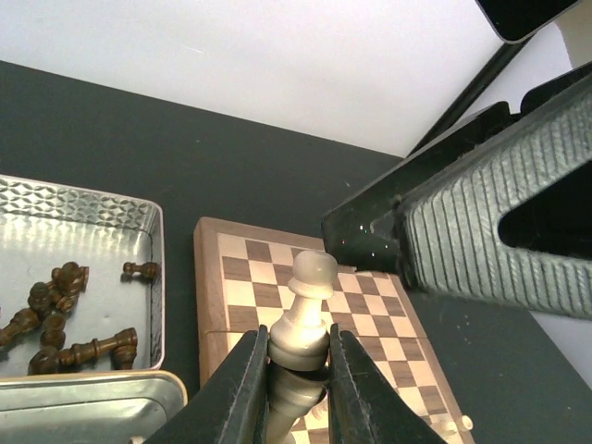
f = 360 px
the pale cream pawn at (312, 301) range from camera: 0.086m
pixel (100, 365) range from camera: 0.283m
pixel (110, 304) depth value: 0.318m
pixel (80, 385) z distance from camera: 0.235m
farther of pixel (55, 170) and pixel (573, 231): Pixel (55, 170)
